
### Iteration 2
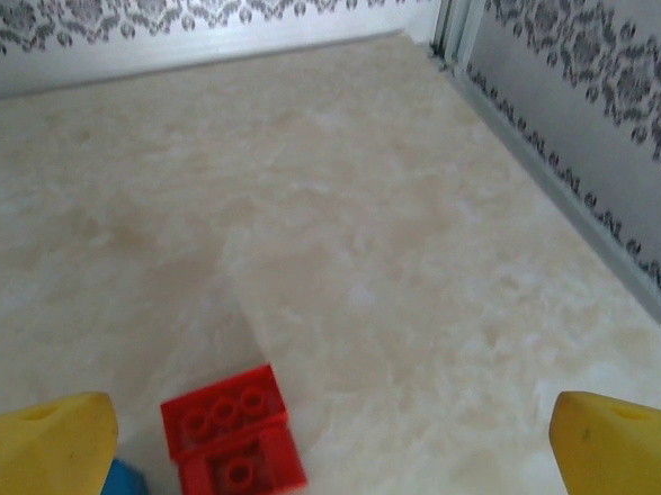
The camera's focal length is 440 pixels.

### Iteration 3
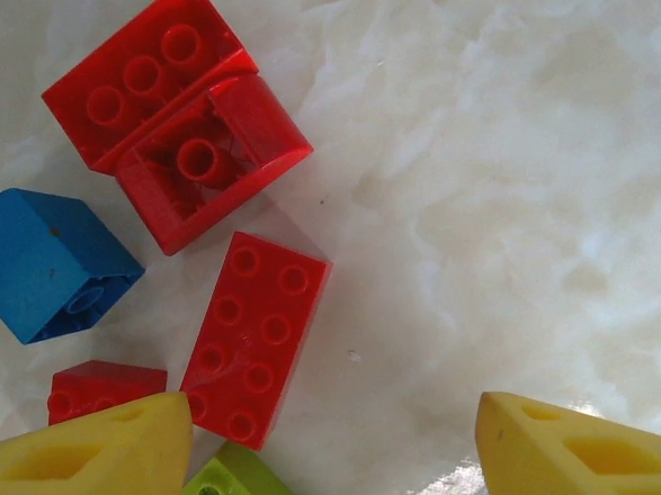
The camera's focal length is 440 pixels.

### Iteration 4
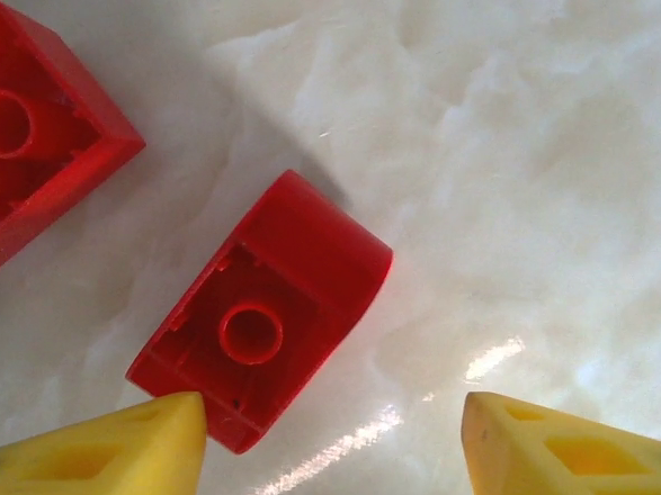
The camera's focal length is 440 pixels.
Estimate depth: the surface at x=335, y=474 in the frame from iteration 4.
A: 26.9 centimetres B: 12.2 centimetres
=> B: 12.2 centimetres

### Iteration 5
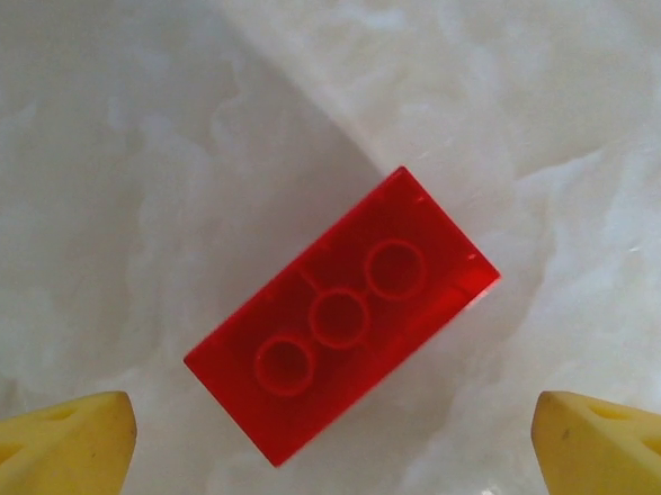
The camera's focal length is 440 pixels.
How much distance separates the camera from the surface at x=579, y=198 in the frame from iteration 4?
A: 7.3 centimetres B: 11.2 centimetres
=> B: 11.2 centimetres
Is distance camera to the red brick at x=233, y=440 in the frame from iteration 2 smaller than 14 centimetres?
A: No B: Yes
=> A: No

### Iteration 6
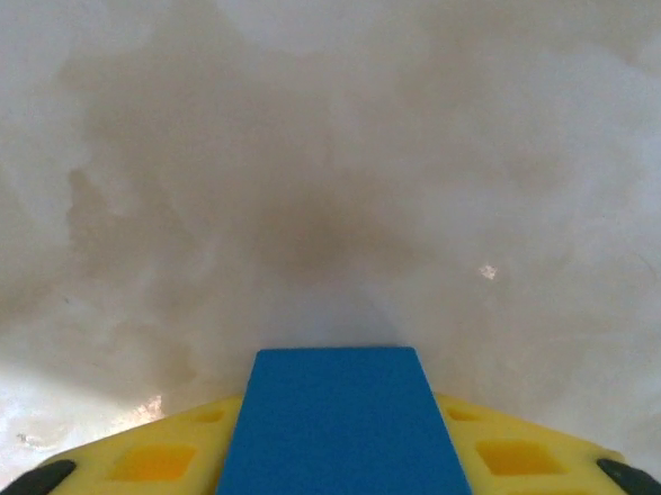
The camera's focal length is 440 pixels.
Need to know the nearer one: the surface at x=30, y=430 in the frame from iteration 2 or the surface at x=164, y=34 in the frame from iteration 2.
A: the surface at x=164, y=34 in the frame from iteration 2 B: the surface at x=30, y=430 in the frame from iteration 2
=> B: the surface at x=30, y=430 in the frame from iteration 2
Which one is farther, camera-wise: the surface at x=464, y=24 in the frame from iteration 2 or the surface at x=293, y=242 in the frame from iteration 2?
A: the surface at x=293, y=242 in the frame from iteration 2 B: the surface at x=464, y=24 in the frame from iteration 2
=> B: the surface at x=464, y=24 in the frame from iteration 2
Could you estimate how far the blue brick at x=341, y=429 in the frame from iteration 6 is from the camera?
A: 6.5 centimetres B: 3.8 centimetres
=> A: 6.5 centimetres
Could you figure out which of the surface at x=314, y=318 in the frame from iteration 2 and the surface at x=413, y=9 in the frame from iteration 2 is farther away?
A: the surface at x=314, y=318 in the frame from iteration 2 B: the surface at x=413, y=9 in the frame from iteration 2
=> B: the surface at x=413, y=9 in the frame from iteration 2
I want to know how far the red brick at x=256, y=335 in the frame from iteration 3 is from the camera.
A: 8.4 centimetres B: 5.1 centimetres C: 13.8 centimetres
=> C: 13.8 centimetres
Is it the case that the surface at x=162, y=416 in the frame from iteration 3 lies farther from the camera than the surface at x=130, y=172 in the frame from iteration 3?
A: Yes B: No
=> B: No
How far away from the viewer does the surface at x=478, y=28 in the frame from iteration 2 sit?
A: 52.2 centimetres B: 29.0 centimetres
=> A: 52.2 centimetres
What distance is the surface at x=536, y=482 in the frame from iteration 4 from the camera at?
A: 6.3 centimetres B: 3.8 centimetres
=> A: 6.3 centimetres
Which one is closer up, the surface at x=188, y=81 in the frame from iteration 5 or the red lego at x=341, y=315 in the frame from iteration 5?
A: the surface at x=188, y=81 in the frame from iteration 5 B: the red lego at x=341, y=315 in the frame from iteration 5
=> B: the red lego at x=341, y=315 in the frame from iteration 5
